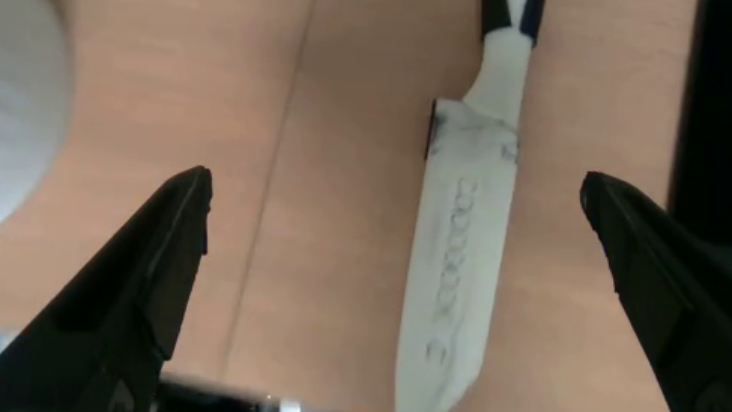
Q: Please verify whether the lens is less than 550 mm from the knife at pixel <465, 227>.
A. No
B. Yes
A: B
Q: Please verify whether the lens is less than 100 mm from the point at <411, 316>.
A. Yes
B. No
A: B
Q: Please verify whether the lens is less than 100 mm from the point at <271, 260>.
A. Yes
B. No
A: B
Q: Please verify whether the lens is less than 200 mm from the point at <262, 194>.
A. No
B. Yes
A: A
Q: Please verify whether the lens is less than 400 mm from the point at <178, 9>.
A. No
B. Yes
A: B
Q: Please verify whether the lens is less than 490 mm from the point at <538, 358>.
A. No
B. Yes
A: B
